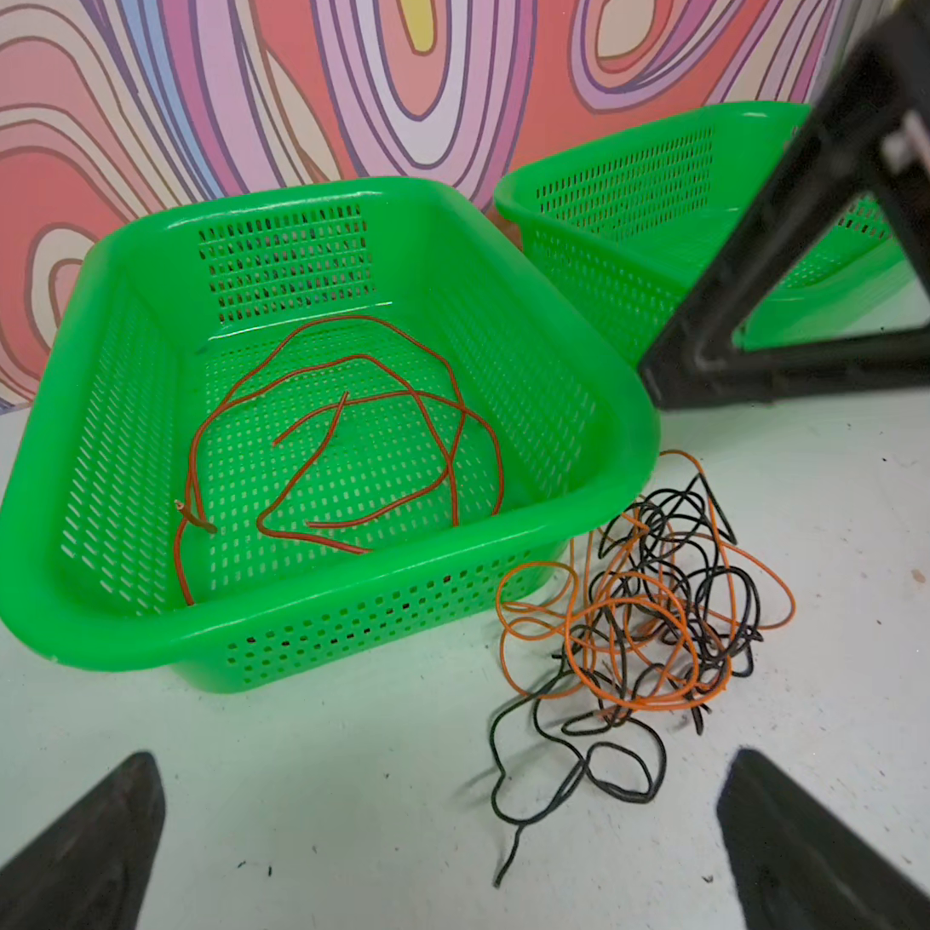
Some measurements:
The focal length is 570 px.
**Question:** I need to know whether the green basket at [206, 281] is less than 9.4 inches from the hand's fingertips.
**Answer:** No.

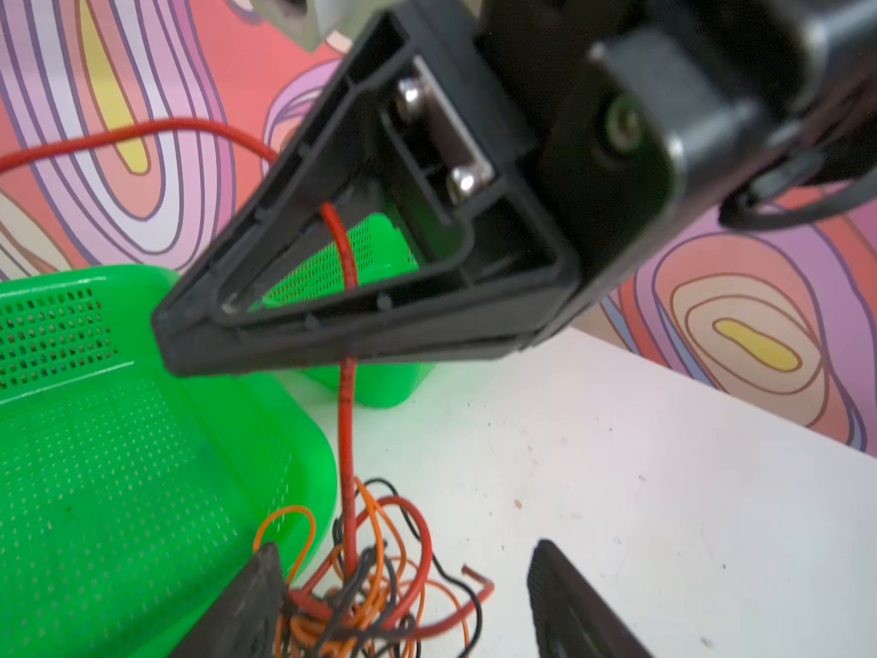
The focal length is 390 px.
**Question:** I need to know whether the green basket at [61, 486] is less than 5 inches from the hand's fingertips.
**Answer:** No.

